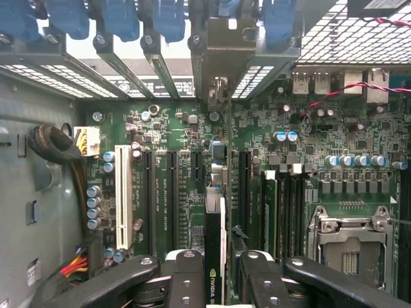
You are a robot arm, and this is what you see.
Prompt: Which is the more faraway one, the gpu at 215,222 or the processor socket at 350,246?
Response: the processor socket

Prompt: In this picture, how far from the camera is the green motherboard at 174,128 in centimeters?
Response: about 21.7 centimeters

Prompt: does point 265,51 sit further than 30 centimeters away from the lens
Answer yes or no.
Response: no

